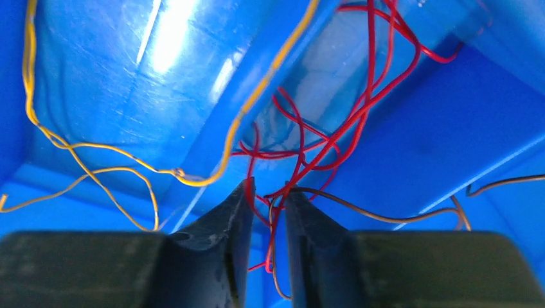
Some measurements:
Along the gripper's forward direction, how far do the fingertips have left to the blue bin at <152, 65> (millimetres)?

around 30 mm

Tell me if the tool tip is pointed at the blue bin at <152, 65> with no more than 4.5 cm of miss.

no

